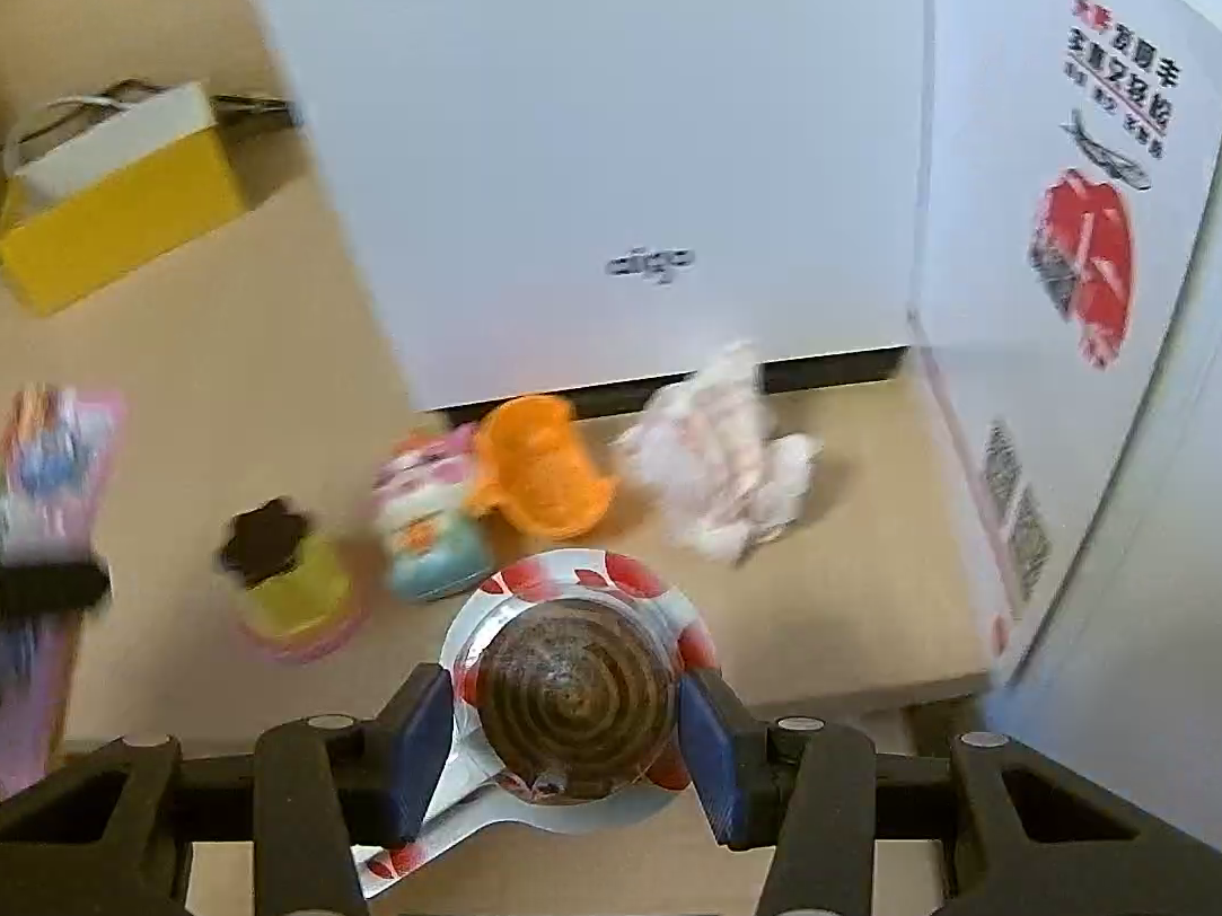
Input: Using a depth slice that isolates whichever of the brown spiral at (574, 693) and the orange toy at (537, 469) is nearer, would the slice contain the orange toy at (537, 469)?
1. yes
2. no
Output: 2. no
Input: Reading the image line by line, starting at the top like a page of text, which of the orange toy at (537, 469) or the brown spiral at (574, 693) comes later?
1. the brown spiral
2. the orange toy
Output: 1. the brown spiral
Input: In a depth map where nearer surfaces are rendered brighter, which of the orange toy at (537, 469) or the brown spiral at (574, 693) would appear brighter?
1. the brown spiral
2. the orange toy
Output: 1. the brown spiral
